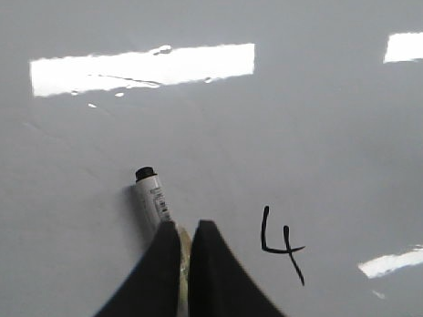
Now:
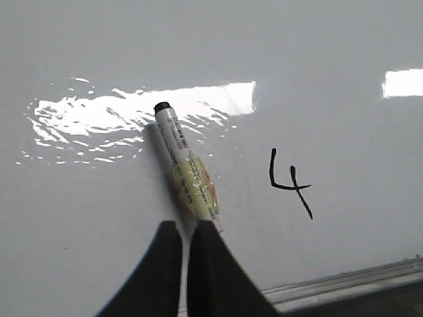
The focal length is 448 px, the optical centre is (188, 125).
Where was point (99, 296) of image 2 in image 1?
out of view
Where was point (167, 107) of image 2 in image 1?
[150, 174]
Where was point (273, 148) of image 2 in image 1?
[266, 206]
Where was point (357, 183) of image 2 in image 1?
[355, 241]
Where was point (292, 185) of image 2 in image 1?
[284, 248]
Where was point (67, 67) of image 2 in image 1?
[41, 123]
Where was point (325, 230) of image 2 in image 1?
[317, 297]
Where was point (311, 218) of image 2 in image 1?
[303, 284]
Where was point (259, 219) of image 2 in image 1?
hidden
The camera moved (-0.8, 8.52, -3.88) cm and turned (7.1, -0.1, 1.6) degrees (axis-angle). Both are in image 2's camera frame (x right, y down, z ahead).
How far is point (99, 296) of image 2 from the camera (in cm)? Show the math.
Match in image 1: out of view, so can't triangulate
Estimated depth: about 29.7 cm
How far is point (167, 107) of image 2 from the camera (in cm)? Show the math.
Match in image 1: (150, 174)
Lens distortion: small
With the camera's turn undone = (150, 174) rotated by (-7.1, 0.1, -1.6) degrees = (152, 232)
Disparity in y = 232 - 107 = 125 px
Pixels from centre = 232 - 125 = 107 px
Depth = (focal length * move down - pixels from centre * move ahead) / disparity = (448 * 8.52 - 107 * (-3.88)) / 125 = (3816.96 - (-415.16)) / 125 = 4232.12 / 125 = 33.9 cm
